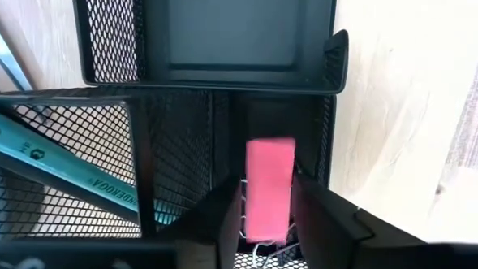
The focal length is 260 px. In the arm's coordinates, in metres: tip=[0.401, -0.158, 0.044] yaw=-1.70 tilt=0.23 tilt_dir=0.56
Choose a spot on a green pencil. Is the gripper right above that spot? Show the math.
Green pencil: pixel (54, 167)
Going straight down, the gripper lands at: (259, 186)
Gap right in the picture ≈ -0.055 m
Gap up in the picture ≈ 0.018 m
Picture right, in the arm's axes = (cos(yaw), sin(yaw)) = (cos(-1.70), sin(-1.70)) = (-0.129, -0.992)
Picture up, in the arm's axes = (-sin(yaw), cos(yaw)) = (0.992, -0.129)
Move = gap right × picture right + gap up × picture up = -0.055 × (-0.129, -0.992) + 0.018 × (0.992, -0.129) = (0.025, 0.052) m
Target = tip + move = (0.401, -0.158) + (0.025, 0.052) = (0.426, -0.106) m
Distance to move = √(0.025² + 0.052²) = 0.058 m
Lined up (within 0.02 m)? 0.058 ≥ 0.02, so no
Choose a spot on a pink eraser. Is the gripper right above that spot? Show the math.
Pink eraser: pixel (269, 183)
Going straight down, the gripper lands at: (259, 186)
Gap right in the picture ≈ 0.004 m
Gap up in the picture ≈ 0.005 m
Picture right, in the arm's axes = (cos(yaw), sin(yaw)) = (cos(-1.70), sin(-1.70)) = (-0.129, -0.992)
Picture up, in the arm's axes = (-sin(yaw), cos(yaw)) = (0.992, -0.129)
Move = gap right × picture right + gap up × picture up = 0.004 × (-0.129, -0.992) + 0.005 × (0.992, -0.129) = (0.004, -0.005) m
Target = tip + move = (0.401, -0.158) + (0.004, -0.005) = (0.405, -0.163) m
Distance to move = √(0.004² + (-0.005)²) = 0.006 m
Lined up (within 0.02 m)? 0.006 < 0.02, so yes
